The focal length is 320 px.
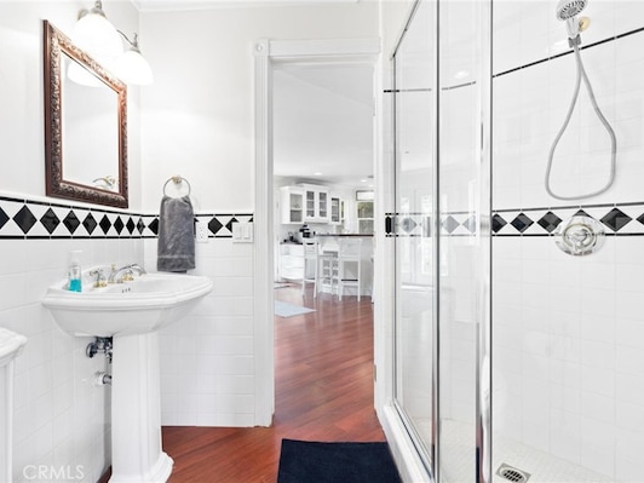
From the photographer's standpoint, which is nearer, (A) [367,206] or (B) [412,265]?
(B) [412,265]

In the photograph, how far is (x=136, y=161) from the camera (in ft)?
5.51

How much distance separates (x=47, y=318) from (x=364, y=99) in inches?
119

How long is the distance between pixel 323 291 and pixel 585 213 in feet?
15.3

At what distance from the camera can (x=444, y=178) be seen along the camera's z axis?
1343 millimetres

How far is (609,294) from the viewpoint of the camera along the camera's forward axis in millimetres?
1365

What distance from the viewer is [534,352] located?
156 cm

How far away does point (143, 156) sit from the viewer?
1729mm

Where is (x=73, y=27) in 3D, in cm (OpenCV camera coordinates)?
(-101, -86, 123)

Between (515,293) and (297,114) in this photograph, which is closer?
(515,293)

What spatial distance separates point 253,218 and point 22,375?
1117mm

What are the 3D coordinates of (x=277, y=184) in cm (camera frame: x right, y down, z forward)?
(-103, -130, 725)

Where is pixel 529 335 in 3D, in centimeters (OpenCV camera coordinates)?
(98, 45, 158)

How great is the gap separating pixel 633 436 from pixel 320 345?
6.92ft

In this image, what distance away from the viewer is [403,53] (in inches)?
65.5

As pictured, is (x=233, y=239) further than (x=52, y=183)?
Yes

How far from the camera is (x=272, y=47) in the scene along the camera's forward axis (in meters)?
1.73

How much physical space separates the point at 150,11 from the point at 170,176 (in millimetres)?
916

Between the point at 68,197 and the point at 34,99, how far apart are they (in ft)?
1.15

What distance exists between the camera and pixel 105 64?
56.4 inches

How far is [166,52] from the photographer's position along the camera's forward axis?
1723 millimetres

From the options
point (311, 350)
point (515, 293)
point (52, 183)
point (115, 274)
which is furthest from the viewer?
point (311, 350)

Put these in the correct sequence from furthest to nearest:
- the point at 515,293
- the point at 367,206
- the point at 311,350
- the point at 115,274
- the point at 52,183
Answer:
the point at 367,206, the point at 311,350, the point at 515,293, the point at 115,274, the point at 52,183
